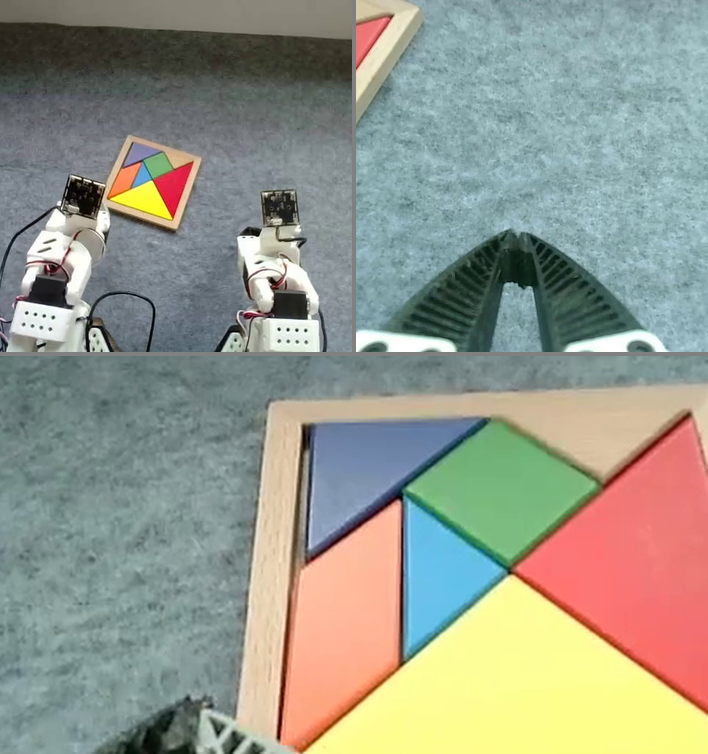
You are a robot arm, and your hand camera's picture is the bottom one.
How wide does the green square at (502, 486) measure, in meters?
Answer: 0.034 m, roughly.
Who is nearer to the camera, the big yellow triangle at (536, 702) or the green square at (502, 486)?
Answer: The big yellow triangle is closer.
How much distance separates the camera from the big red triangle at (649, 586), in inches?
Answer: About 7.0 in.
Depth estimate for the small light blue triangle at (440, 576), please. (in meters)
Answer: Roughly 0.191 m from the viewpoint.
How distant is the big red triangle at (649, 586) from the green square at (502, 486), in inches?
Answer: 1.7 in
